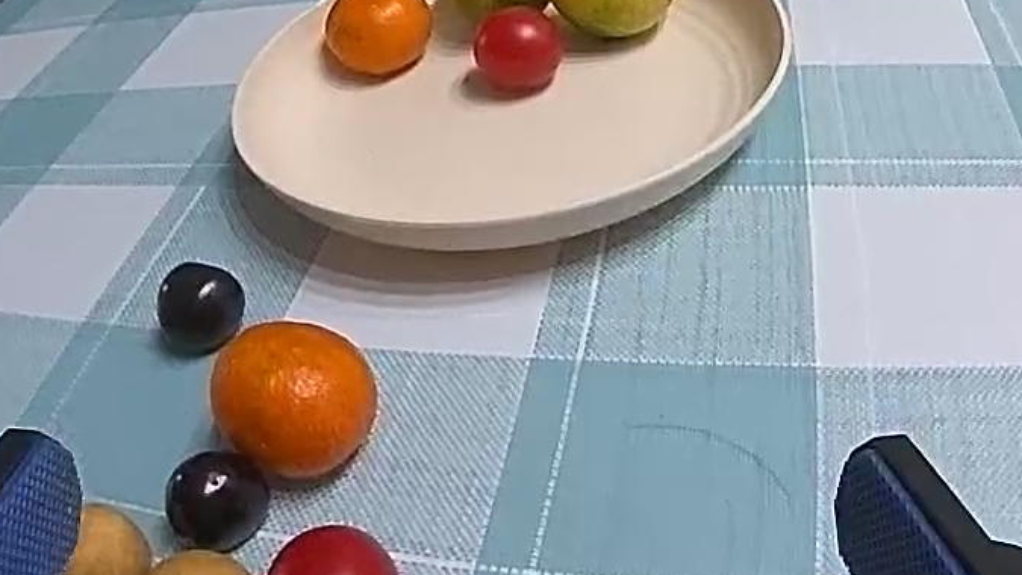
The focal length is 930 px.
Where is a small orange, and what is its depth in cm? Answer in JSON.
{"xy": [379, 26], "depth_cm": 35.0}
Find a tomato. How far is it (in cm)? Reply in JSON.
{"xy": [515, 49], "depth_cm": 32.3}
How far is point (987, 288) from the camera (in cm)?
22.3
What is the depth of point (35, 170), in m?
0.38
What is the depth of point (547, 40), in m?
0.32
